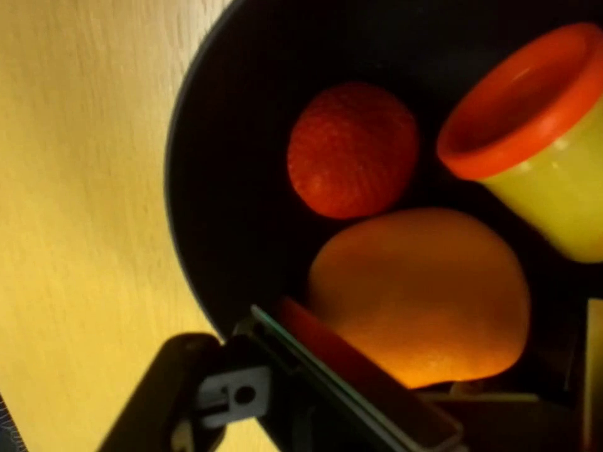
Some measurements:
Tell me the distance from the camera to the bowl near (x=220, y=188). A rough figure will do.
149 mm.
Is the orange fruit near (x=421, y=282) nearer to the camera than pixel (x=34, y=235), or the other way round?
The orange fruit near (x=421, y=282).
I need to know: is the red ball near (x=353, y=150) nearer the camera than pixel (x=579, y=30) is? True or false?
False.
